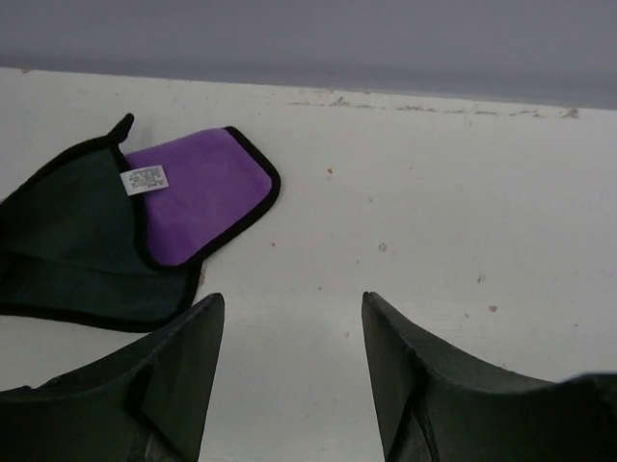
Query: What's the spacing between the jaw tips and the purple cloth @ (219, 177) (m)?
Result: Around 0.225 meters
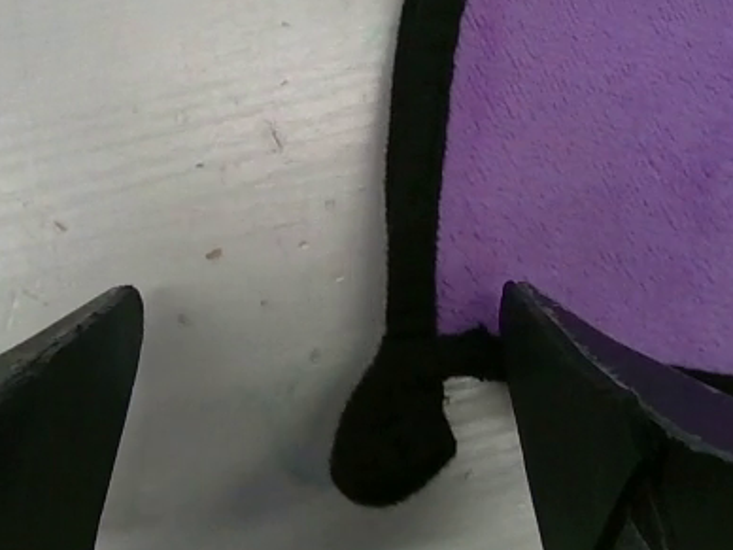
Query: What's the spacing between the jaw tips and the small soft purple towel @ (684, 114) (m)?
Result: Around 0.101 meters
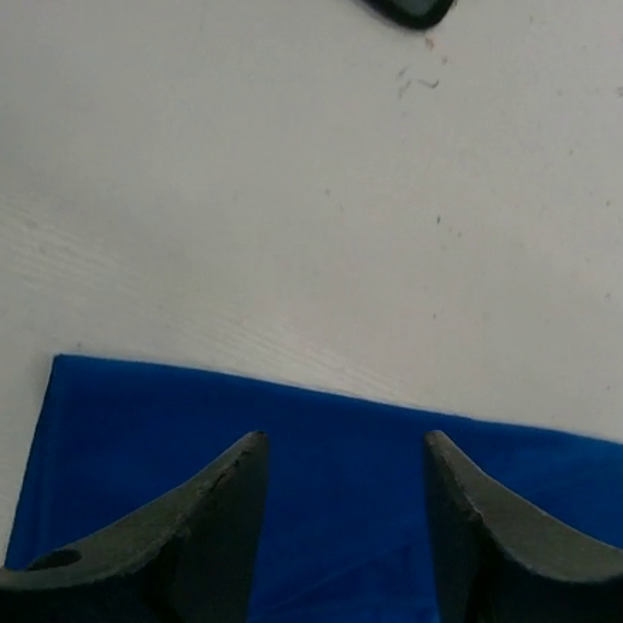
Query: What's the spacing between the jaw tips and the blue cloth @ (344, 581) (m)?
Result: Around 0.201 meters
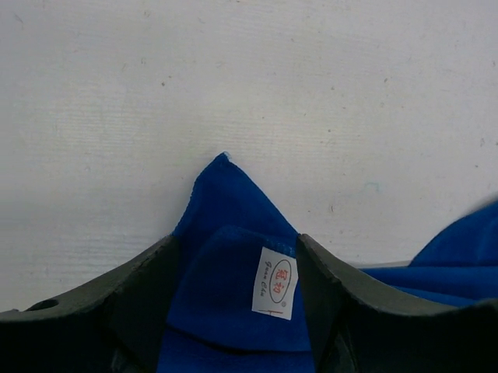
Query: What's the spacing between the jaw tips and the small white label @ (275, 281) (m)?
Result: Around 0.040 meters
